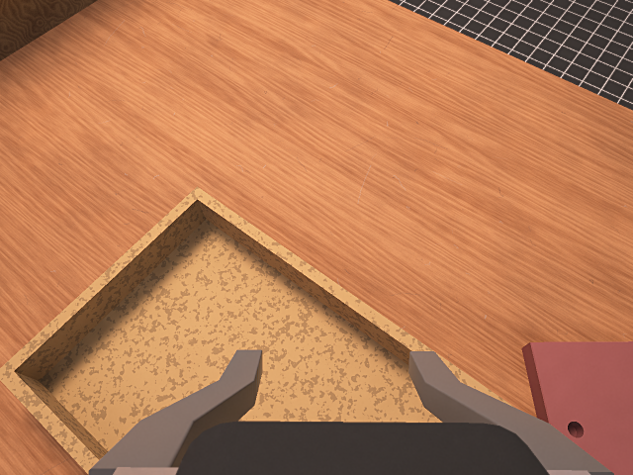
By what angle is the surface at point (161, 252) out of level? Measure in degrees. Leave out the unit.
90
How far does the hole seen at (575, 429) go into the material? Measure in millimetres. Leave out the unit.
6
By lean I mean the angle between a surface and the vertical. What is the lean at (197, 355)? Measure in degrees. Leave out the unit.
90
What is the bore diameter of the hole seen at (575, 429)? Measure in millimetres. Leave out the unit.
7
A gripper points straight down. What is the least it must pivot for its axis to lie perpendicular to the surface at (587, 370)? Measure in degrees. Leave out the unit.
0
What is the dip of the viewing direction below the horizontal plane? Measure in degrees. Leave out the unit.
61
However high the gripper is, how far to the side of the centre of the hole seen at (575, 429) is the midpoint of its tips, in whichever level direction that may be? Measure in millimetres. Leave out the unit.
107
